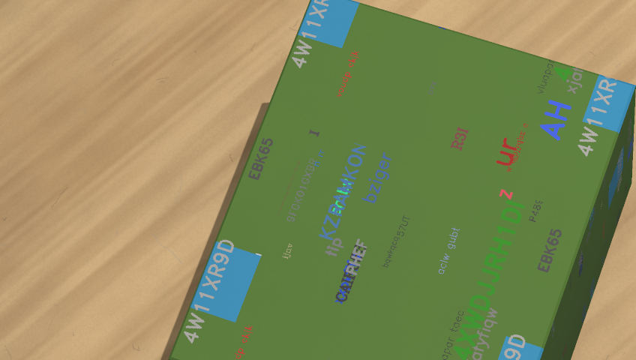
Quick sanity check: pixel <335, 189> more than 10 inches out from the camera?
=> Yes
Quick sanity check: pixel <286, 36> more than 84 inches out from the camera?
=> No
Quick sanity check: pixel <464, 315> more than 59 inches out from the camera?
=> No
